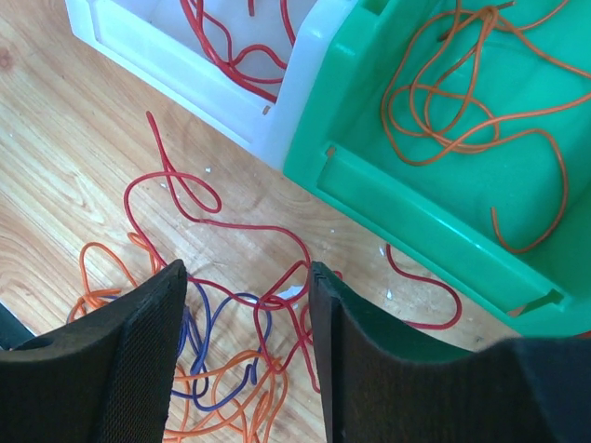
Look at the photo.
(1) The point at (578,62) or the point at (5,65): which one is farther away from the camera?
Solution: The point at (5,65).
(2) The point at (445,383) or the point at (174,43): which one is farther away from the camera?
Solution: The point at (174,43).
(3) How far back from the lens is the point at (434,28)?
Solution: Roughly 7.3 inches.
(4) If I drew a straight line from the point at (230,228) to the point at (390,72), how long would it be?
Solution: Roughly 4.2 inches.
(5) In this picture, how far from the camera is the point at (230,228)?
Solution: Roughly 8.0 inches.
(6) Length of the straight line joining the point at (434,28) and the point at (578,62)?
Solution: Roughly 2.5 inches.
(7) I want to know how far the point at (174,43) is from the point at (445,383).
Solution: Roughly 6.3 inches.
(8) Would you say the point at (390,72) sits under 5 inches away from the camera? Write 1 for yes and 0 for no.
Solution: 0
